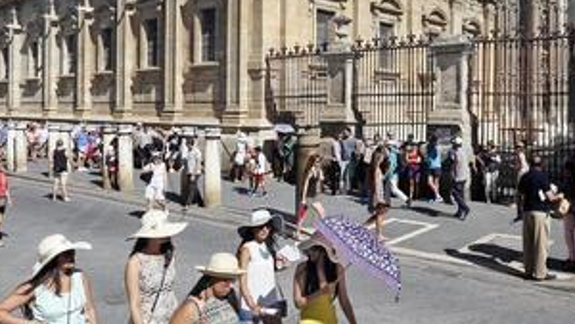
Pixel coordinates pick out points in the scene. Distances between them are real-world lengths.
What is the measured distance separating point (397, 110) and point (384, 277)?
47.6ft

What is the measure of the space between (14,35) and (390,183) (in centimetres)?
2817

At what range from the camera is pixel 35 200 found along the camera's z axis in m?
16.7

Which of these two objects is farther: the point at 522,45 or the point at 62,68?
the point at 62,68

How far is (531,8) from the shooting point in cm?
2693

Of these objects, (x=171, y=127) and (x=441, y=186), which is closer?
(x=441, y=186)

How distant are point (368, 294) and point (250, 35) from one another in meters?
14.3

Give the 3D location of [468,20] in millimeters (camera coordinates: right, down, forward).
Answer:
(8118, -6384, 28235)

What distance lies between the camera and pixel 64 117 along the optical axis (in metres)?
31.0

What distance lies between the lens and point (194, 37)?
2264 centimetres

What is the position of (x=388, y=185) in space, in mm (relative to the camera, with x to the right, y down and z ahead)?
(2255, 511, 14272)

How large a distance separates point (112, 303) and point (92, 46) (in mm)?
23515

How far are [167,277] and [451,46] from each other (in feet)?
38.2

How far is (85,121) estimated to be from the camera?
28728 millimetres

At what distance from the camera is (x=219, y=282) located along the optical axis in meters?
3.40

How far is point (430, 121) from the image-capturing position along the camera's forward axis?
14.8 m

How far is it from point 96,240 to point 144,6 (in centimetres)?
1603

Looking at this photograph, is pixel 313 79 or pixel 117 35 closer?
pixel 313 79

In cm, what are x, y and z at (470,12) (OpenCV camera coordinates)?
(828, -679, 2848)

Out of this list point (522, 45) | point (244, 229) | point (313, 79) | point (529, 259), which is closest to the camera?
point (244, 229)

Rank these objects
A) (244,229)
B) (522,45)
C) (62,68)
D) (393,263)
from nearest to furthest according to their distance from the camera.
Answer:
(393,263), (244,229), (522,45), (62,68)

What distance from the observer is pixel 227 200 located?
15576 millimetres

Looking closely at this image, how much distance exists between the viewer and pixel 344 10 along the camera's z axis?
22172 millimetres
